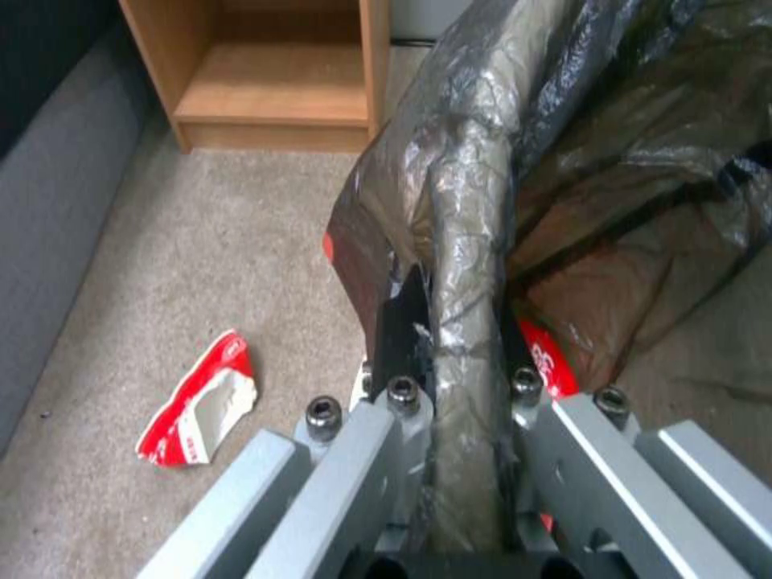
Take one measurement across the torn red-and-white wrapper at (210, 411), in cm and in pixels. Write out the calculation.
True span ≈ 8.7 cm
Edges: (177, 385), (231, 428)
Span in pixels = sqrt((231 - 177)^2 + (428 - 385)^2) = 69 px
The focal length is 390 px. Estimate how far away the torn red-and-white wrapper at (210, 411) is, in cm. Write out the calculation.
Distance from the camera = focal length * true span / span in pixels = 390 * 8.7 / 69 = 49.2 cm
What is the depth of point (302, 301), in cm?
61.9
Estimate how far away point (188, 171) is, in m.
0.766
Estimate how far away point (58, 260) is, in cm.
59.2
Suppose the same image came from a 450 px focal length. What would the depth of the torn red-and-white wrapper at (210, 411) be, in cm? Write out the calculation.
Distance from the camera = focal length * true span / span in pixels = 450 * 8.7 / 69 = 56.7 cm
